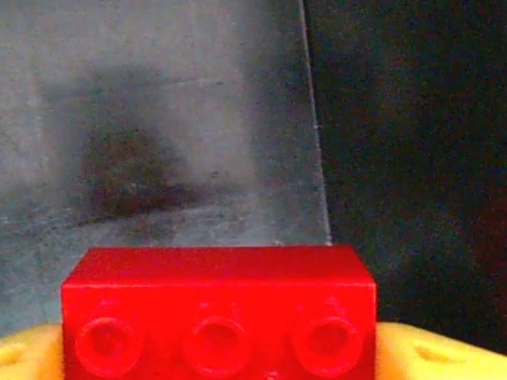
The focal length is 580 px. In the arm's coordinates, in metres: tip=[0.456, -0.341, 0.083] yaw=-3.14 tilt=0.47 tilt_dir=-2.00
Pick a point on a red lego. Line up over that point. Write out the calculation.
Red lego: pixel (219, 364)
Where the gripper would land: (218, 355)
Offset right in the image: about -0.002 m
Offset up in the image: about 0.002 m
Image right, in the arm's axes = (cos(yaw), sin(yaw)) = (cos(-3.14), sin(-3.14)) = (-1.000, -0.002)
Image up, in the arm's axes = (-sin(yaw), cos(yaw)) = (0.002, -1.000)
Move = offset right * image right + offset up * image up = -0.002 * (-1.000, -0.002) + 0.002 * (0.002, -1.000) = (0.002, -0.002) m
New position = tip + move = (0.456, -0.341) + (0.002, -0.002) = (0.458, -0.343) m
Distance to move = sqrt(0.002^2 + (-0.002)^2) = 0.003 m
Lined up before the move (within 0.02 m)? 0.003 < 0.02, so yes
